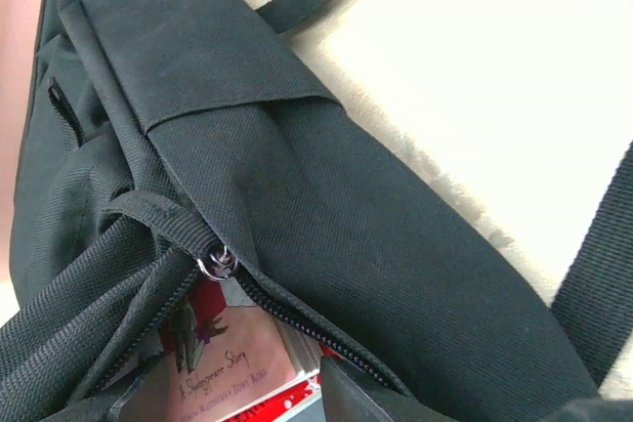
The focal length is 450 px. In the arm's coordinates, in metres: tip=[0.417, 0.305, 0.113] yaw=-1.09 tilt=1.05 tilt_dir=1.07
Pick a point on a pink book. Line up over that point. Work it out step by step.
Pink book: pixel (271, 352)
Going straight down, the gripper lands at: (245, 360)
Gap right in the image ≈ 0.009 m
Gap up in the image ≈ 0.003 m
Image right, in the arm's axes = (cos(yaw), sin(yaw)) = (cos(-1.09), sin(-1.09)) = (0.462, -0.887)
Image up, in the arm's axes = (-sin(yaw), cos(yaw)) = (0.887, 0.462)
Move = gap right × image right + gap up × image up = 0.009 × (0.462, -0.887) + 0.003 × (0.887, 0.462) = (0.007, -0.007) m
Target = tip + move = (0.417, 0.305) + (0.007, -0.007) = (0.424, 0.298) m
Distance to move = √(0.007² + (-0.007)²) = 0.010 m
Lined up to begin with (within 0.02 m)? 0.010 < 0.02, so yes
